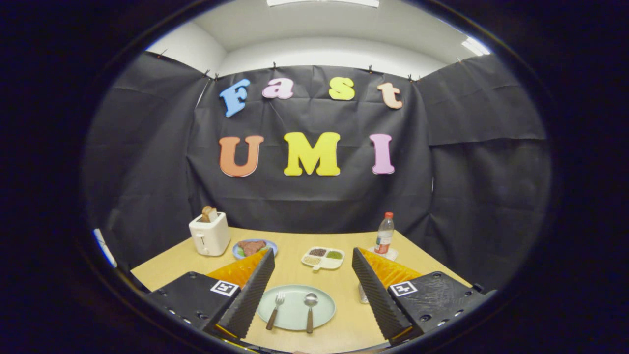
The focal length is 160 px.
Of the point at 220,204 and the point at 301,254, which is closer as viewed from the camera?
the point at 301,254

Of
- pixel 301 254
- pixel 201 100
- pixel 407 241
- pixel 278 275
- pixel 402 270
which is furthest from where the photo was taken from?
pixel 201 100

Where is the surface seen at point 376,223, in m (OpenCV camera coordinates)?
(0.392, 0.334, 1.002)

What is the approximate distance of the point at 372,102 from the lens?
95.8 cm

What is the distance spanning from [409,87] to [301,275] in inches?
62.79

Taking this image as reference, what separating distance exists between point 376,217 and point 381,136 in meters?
0.621

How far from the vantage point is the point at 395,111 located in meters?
0.964

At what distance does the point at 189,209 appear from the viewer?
81.1 cm

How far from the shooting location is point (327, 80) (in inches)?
36.70

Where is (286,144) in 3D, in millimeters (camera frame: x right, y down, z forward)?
(-198, -259, 940)

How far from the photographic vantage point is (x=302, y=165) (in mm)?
962

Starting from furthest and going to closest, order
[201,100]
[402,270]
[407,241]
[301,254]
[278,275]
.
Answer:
[201,100]
[407,241]
[301,254]
[278,275]
[402,270]

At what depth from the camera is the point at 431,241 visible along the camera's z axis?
85.4 cm

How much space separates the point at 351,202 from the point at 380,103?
2.763ft

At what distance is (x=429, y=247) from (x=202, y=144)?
184.6 cm

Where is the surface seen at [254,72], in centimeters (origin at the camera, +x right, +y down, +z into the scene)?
(-51.8, -100.6, 87.9)

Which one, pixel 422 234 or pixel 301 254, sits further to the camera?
pixel 422 234

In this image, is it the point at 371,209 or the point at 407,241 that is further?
the point at 371,209

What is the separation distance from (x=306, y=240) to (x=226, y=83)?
4.683 feet

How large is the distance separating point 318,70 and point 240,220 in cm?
136.3

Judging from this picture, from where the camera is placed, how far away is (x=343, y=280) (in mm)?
421

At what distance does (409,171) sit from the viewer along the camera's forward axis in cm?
95.9

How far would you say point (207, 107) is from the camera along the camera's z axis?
0.840 metres
